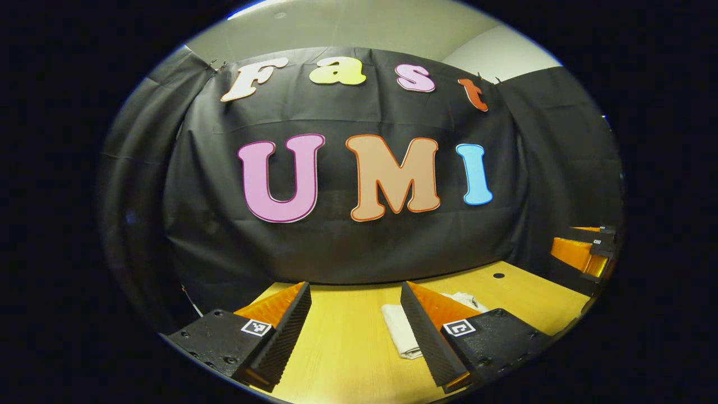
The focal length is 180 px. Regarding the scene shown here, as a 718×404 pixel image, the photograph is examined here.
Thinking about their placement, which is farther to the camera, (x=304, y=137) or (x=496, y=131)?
(x=496, y=131)

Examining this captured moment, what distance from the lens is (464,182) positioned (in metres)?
0.603

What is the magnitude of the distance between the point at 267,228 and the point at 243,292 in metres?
0.361

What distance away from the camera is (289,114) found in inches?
18.53

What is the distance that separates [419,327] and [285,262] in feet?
1.878

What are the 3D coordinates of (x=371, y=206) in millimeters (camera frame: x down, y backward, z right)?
(1, -561, 41)

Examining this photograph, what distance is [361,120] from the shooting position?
1.698 feet

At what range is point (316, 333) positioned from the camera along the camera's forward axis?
370 millimetres

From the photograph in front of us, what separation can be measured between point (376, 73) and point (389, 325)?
95.6 centimetres

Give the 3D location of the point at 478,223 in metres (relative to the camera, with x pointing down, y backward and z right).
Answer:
(0.079, -0.611, 0.487)

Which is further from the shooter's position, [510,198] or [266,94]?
[510,198]

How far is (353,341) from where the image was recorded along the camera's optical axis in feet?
1.130

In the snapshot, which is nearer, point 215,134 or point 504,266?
point 215,134

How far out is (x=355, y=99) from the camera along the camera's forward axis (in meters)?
0.499

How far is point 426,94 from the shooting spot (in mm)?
550

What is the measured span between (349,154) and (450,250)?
541 mm

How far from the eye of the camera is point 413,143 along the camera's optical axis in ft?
1.828

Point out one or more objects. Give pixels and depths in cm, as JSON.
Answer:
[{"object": "trousers", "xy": [400, 330], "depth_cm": 35.8}]
